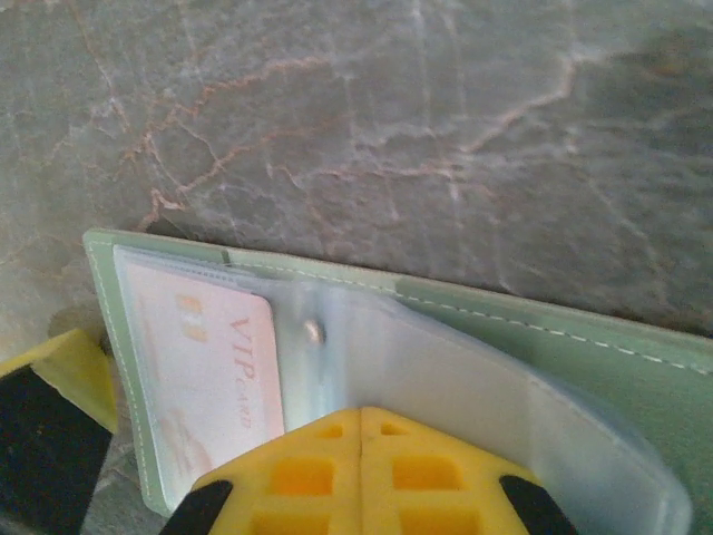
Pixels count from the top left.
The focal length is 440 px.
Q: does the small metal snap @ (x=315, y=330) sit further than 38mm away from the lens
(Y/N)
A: Y
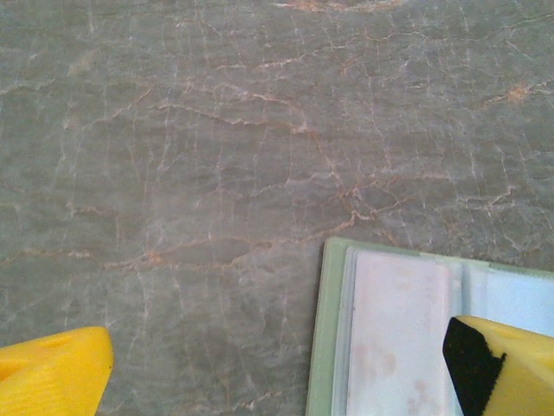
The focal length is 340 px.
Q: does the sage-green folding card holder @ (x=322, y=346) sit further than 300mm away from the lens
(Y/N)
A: N
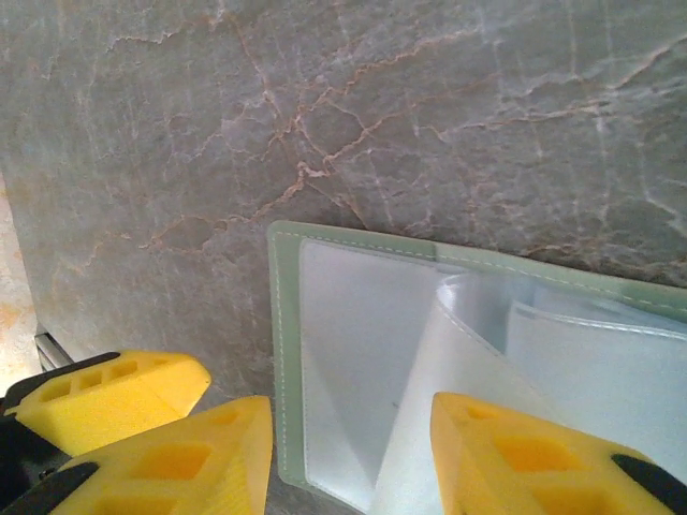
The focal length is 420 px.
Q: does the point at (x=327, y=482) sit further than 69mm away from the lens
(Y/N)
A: Y
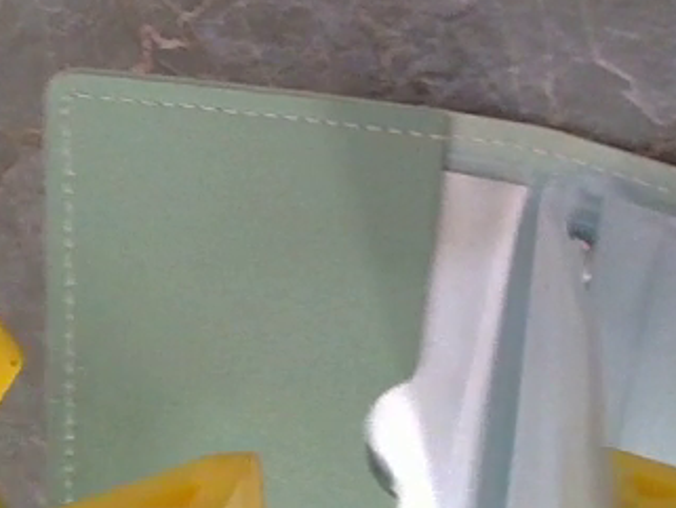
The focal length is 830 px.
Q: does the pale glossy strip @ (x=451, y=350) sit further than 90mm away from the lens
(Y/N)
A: Y
